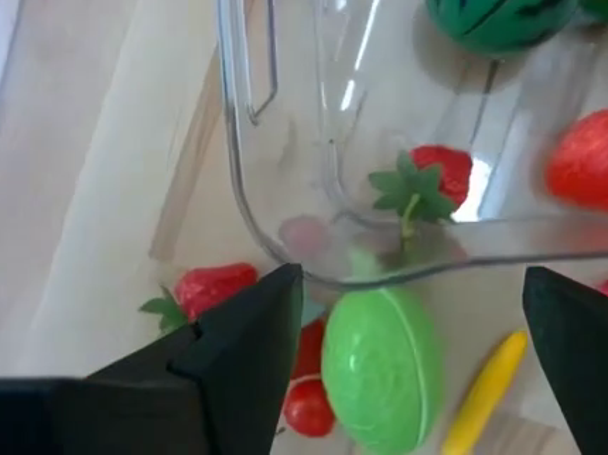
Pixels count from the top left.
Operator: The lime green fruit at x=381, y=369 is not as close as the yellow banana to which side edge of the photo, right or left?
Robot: right
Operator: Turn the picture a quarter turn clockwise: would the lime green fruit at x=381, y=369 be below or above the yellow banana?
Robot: above
